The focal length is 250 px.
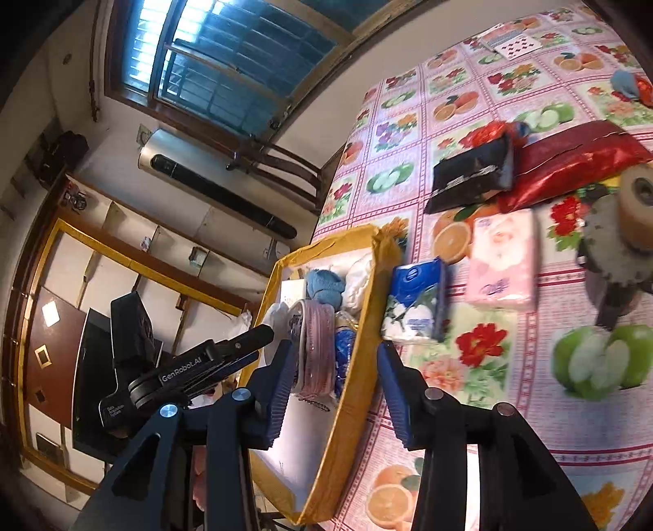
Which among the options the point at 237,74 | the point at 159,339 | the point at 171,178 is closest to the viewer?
the point at 237,74

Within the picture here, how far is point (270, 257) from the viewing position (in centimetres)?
228.8

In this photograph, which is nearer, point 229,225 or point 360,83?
point 360,83

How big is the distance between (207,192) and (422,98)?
1729 mm

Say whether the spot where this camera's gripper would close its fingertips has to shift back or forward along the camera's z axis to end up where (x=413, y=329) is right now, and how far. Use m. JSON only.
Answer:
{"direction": "forward", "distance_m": 0.062}

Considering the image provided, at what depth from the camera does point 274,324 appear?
0.271 metres

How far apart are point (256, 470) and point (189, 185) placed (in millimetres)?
1904

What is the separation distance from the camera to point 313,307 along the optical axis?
245 millimetres

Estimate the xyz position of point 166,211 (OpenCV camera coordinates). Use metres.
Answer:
(-1.420, -0.594, 1.734)

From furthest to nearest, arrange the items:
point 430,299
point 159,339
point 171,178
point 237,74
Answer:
1. point 159,339
2. point 171,178
3. point 237,74
4. point 430,299

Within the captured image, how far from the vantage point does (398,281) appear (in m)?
0.232

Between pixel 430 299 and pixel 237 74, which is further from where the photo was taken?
pixel 237 74

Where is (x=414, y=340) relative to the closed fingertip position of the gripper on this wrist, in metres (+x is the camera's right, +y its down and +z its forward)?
(0.064, 0.011, 0.062)

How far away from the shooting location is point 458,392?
16.2cm

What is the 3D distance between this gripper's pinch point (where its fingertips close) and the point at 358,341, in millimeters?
80

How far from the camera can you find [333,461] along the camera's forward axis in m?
0.177

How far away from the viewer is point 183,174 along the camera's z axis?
1.502 meters

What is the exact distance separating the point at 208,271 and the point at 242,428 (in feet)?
6.951

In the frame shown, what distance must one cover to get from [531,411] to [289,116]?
70.24 inches

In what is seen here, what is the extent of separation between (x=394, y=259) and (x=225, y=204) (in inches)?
71.71

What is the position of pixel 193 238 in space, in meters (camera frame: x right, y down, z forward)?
(-1.107, -0.337, 1.753)

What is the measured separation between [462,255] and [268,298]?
0.304 meters

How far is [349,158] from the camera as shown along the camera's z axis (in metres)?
0.456

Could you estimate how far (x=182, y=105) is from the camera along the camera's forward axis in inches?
58.09

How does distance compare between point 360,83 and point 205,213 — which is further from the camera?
point 205,213

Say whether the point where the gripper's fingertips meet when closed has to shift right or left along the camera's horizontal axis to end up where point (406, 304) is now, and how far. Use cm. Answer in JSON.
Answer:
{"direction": "right", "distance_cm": 6.2}

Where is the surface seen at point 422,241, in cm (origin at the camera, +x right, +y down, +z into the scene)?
(9.7, -4.4, 25.9)
